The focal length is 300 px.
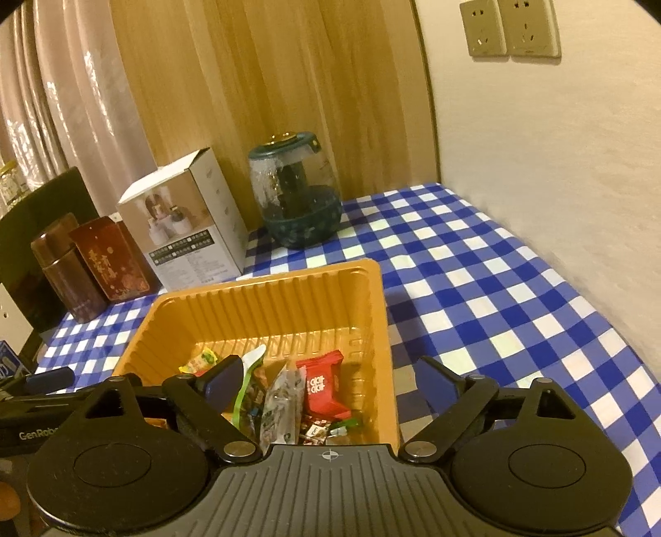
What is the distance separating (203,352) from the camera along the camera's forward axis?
0.334 m

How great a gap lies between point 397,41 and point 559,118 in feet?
1.075

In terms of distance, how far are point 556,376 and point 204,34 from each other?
64.5cm

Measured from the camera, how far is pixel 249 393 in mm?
253

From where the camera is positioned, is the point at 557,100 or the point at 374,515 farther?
the point at 557,100

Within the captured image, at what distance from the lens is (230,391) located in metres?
0.109

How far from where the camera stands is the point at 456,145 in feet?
1.538

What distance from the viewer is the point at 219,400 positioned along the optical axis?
0.100 meters

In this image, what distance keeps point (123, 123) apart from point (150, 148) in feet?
3.269

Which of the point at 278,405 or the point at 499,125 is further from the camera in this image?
the point at 499,125

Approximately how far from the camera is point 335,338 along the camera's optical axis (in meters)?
0.321

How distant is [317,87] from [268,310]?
374mm

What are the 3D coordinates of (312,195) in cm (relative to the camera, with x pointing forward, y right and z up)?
(42.8, -2.5, 12.9)

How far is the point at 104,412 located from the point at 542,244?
0.443 m

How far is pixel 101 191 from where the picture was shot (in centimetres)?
118.8

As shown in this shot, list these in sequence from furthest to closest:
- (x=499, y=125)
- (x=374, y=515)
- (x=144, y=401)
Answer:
(x=499, y=125) > (x=144, y=401) > (x=374, y=515)

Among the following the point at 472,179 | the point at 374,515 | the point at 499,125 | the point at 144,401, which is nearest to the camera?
the point at 374,515

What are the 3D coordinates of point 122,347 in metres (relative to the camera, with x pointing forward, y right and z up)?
(0.388, -0.318, -0.094)

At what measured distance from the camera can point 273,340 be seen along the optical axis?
1.111 ft

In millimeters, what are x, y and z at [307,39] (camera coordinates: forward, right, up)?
(383, -37, 401)

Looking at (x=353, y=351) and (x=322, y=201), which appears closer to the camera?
(x=353, y=351)

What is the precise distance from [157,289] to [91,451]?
0.520 m

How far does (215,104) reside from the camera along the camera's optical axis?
42.1cm
